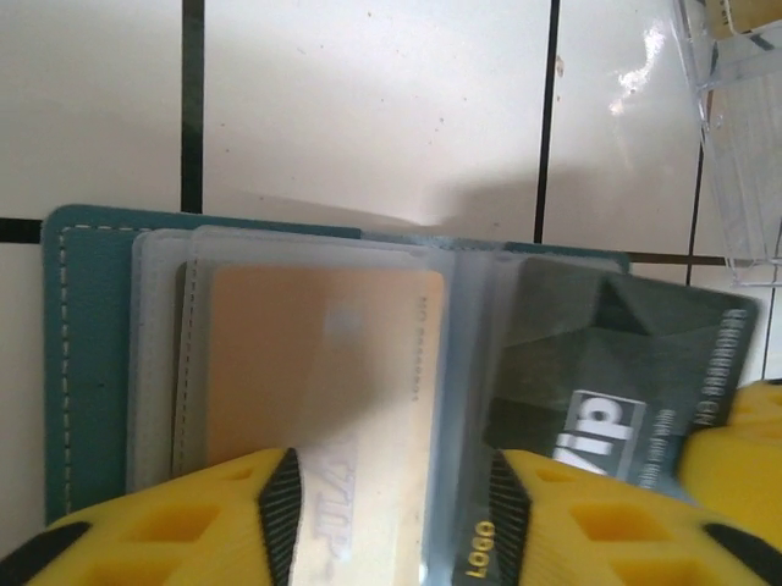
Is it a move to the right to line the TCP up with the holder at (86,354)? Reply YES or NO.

NO.

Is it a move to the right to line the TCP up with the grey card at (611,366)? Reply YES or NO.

YES.

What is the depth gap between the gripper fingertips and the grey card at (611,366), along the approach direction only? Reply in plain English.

Approx. 2 centimetres.

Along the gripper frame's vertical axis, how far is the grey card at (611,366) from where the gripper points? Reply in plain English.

I'd say 1 centimetre up.

